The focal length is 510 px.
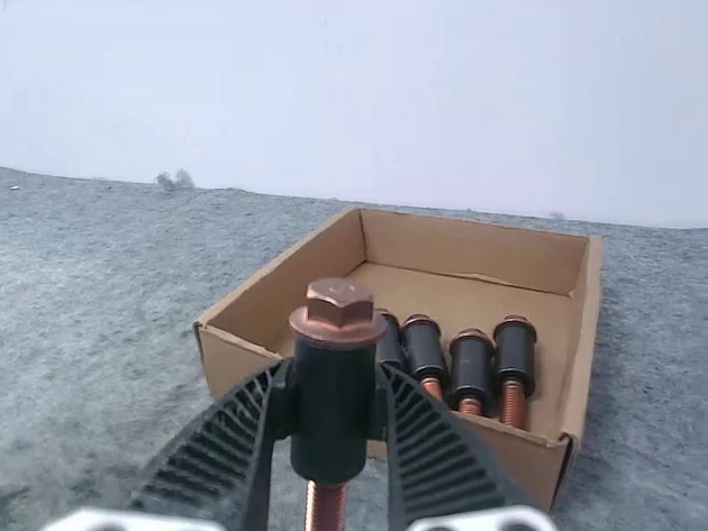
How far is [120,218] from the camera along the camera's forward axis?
0.450m

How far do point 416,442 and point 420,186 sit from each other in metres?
0.357

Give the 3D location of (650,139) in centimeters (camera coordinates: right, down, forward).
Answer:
(20.9, -8.9, 35.4)

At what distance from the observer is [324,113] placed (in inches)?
17.09

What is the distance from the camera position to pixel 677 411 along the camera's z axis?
0.216 metres

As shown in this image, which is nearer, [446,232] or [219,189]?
[446,232]

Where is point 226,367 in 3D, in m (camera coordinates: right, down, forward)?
(-0.055, 0.044, 0.219)

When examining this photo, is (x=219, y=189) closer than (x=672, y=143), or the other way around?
(x=672, y=143)

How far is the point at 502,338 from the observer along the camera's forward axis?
0.242 m

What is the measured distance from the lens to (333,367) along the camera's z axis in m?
0.107

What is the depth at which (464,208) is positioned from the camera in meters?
0.425

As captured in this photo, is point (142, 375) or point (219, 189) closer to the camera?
point (142, 375)

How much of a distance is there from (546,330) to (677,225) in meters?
0.187

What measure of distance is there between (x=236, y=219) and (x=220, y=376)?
230 millimetres

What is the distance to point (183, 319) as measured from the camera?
299 mm

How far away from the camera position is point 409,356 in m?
0.236

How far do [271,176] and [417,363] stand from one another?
30.4 centimetres
